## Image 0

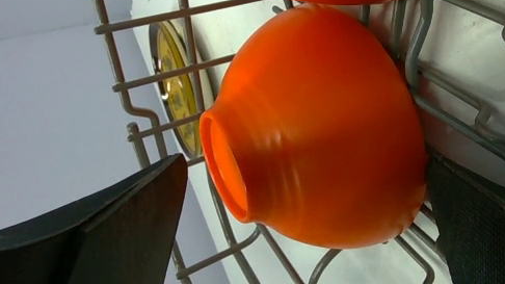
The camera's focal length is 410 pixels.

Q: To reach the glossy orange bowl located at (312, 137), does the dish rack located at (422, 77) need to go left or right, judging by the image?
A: Left.
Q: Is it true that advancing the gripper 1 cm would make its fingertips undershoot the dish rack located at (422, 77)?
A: Yes.
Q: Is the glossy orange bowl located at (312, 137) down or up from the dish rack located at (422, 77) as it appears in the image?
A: Down.
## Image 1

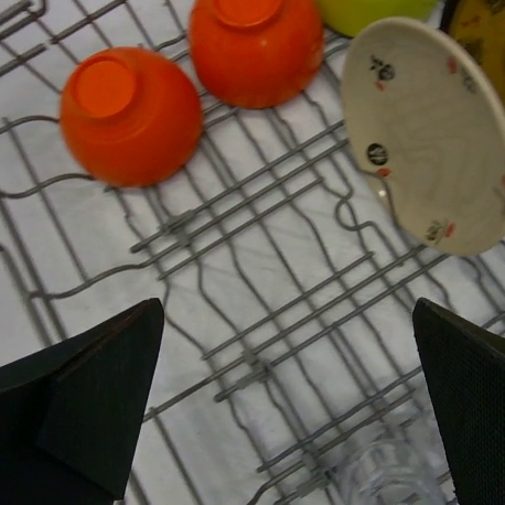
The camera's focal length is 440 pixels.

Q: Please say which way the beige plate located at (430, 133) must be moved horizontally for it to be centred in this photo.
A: Left.
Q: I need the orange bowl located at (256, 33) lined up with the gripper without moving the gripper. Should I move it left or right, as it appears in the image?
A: Right.
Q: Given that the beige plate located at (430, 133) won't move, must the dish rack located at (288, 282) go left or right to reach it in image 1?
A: Right.
